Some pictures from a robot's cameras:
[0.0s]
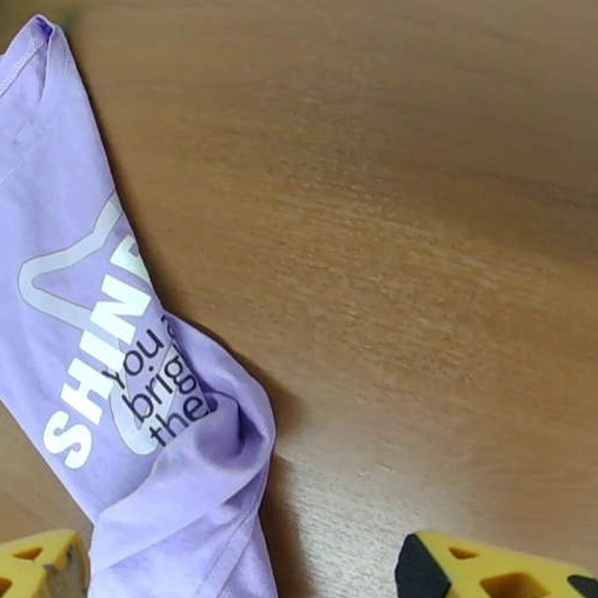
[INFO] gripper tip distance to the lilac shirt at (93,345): 8.4 in
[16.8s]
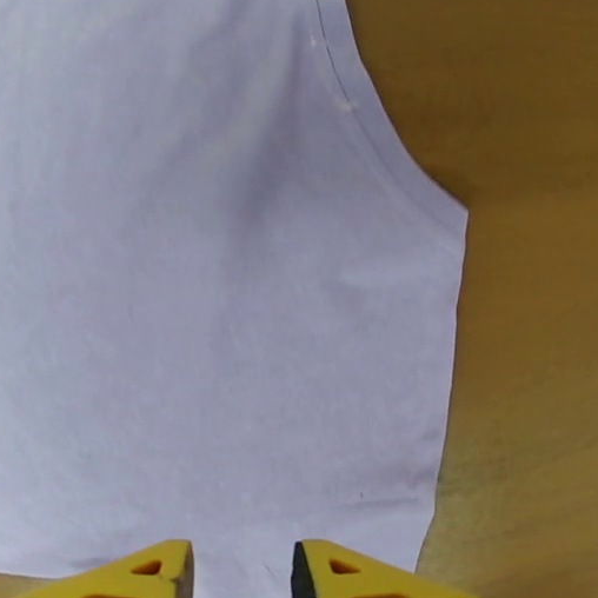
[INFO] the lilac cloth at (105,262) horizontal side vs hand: Left
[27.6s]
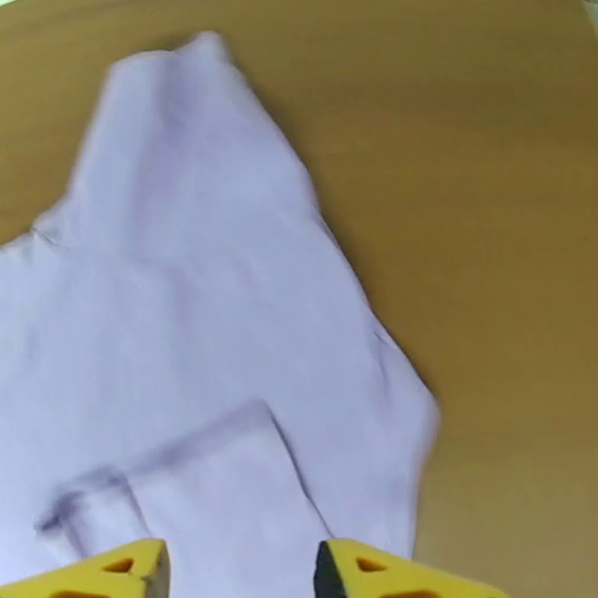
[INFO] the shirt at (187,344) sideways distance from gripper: Left 1.6 in
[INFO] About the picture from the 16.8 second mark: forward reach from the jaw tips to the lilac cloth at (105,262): 5.7 in
